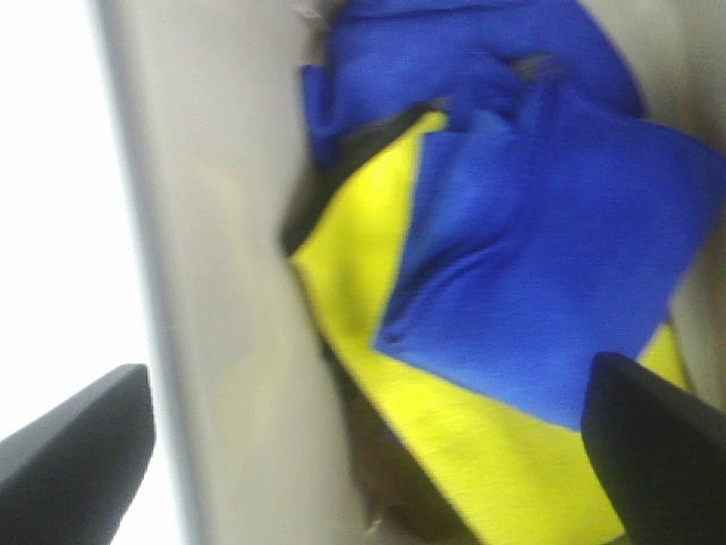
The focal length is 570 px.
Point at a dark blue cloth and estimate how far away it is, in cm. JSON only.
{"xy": [397, 51], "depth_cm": 29.3}
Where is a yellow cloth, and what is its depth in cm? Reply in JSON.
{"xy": [515, 474], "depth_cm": 23.7}
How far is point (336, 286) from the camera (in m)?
0.255
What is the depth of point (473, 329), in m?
0.226
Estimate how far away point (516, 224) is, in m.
0.234
